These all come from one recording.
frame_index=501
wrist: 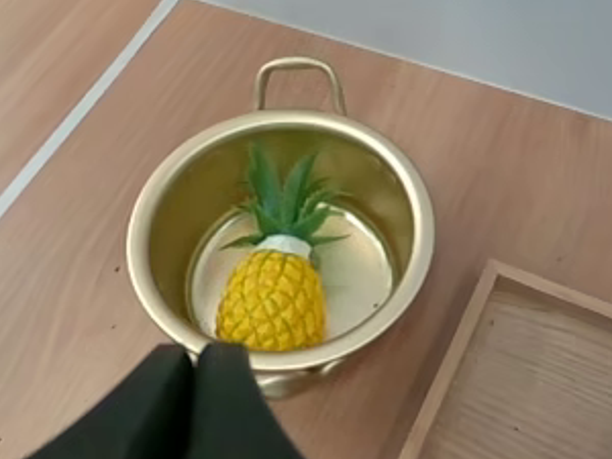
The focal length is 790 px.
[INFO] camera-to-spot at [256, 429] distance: 91 mm
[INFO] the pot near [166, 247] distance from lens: 457 mm
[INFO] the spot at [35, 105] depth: 591 mm
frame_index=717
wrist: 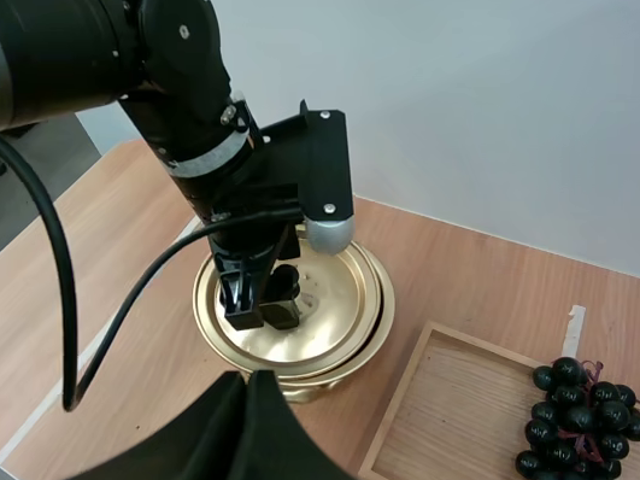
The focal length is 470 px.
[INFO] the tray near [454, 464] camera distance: 380 mm
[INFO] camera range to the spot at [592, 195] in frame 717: 443 mm
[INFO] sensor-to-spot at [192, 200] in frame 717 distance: 302 mm
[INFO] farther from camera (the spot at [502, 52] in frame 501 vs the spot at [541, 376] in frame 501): The spot at [502, 52] in frame 501
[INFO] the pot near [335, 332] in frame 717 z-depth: 399 mm
